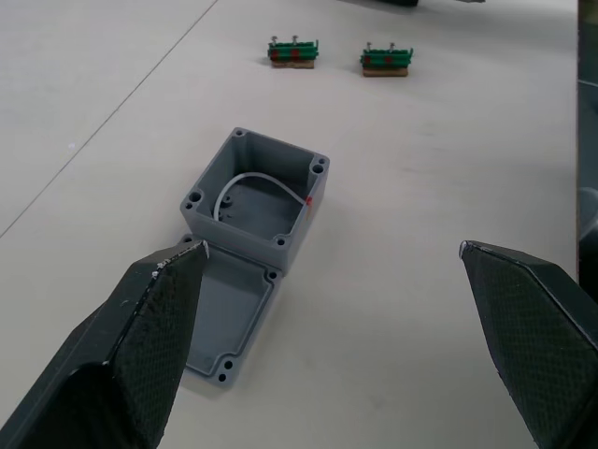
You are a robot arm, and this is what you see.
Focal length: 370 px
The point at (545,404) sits 6.7 centimetres from the camera.
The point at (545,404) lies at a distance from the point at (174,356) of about 7.3 centimetres.
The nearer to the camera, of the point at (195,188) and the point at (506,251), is the point at (506,251).
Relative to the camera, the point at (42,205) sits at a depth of 26.5 centimetres.
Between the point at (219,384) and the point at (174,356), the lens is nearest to the point at (174,356).
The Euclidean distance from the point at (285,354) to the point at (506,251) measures 15.0 centimetres.
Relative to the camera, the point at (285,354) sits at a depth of 20.9 centimetres.
